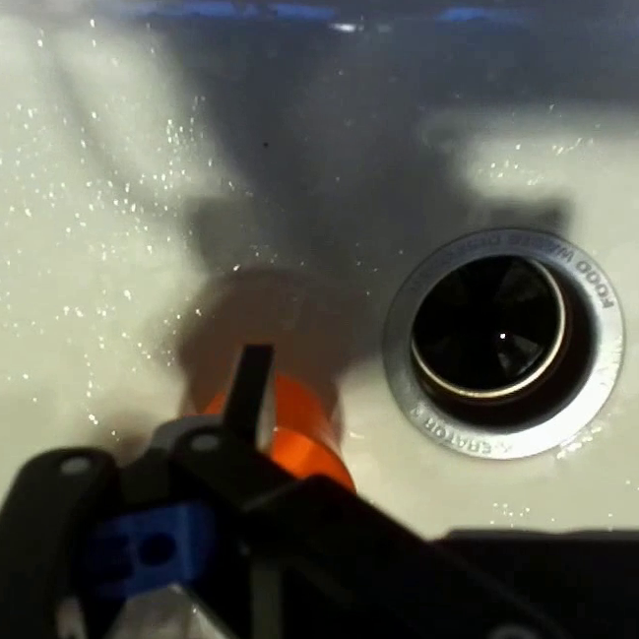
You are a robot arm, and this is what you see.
Measure the width of the drain at x=502, y=346 from the image.
[1] 4.4 in
[2] 2.5 in
1

What distance is the drain at x=502, y=346 from the camera at?
[1] 22.2 in
[2] 56.2 in
[3] 14.0 in
[4] 35.3 in
3

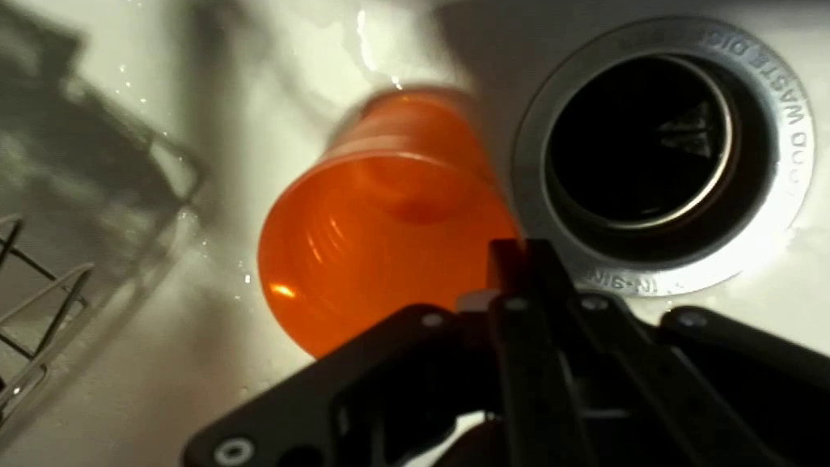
What distance is the drain at x=666, y=142 from the camera at?
[1] 20.6 in
[2] 9.6 in
2

